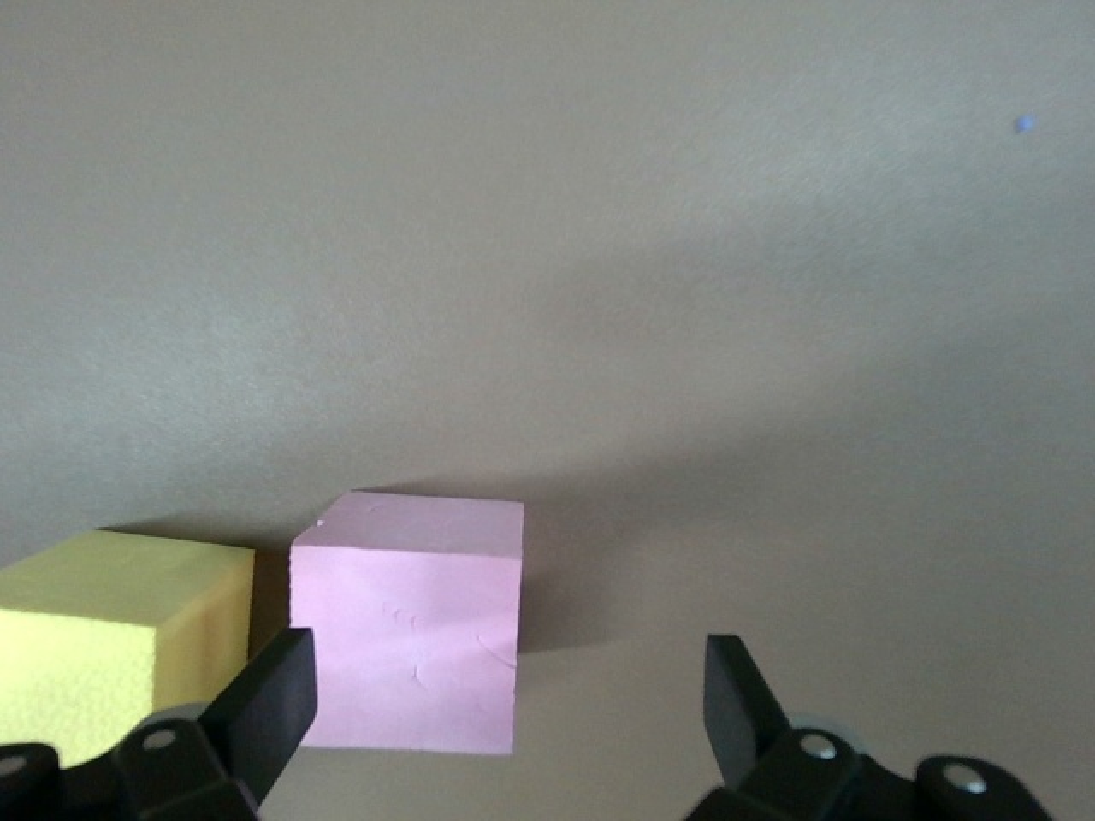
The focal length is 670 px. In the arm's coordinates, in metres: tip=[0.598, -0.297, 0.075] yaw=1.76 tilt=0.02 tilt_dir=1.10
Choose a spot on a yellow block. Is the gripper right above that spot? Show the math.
Yellow block: at (124, 625)
Where the gripper would land: (514, 633)
Gap right in the picture ≈ -0.105 m
Gap up in the picture ≈ 0.006 m
Picture right, in the arm's axes = (cos(yaw), sin(yaw)) = (cos(1.76), sin(1.76)) = (-0.188, 0.982)
Picture up, in the arm's axes = (-sin(yaw), cos(yaw)) = (-0.982, -0.188)
Move = gap right · picture right + gap up · picture up = -0.105 · (-0.188, 0.982) + 0.006 · (-0.982, -0.188) = (0.014, -0.104) m
Goal = tip + move = (0.598, -0.297) + (0.014, -0.104) = (0.612, -0.401) m
Distance to move = √(0.014² + (-0.104)²) = 0.105 m
Lined up (within 0.02 m)? 0.105 ≥ 0.02, so no
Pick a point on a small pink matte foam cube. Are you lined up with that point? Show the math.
Small pink matte foam cube: at (404, 582)
Where the gripper would land: (514, 633)
Gap right in the picture ≈ -0.030 m
Gap up in the picture ≈ 0.015 m
Picture right, in the arm's axes = (cos(yaw), sin(yaw)) = (cos(1.76), sin(1.76)) = (-0.188, 0.982)
Picture up, in the arm's axes = (-sin(yaw), cos(yaw)) = (-0.982, -0.188)
Move = gap right · picture right + gap up · picture up = -0.030 · (-0.188, 0.982) + 0.015 · (-0.982, -0.188) = (-0.009, -0.032) m
Goal = tip + move = (0.598, -0.297) + (-0.009, -0.032) = (0.589, -0.329) m
Distance to move = √((-0.009)² + (-0.032)²) = 0.033 m
Lined up (within 0.02 m)? 0.033 ≥ 0.02, so no
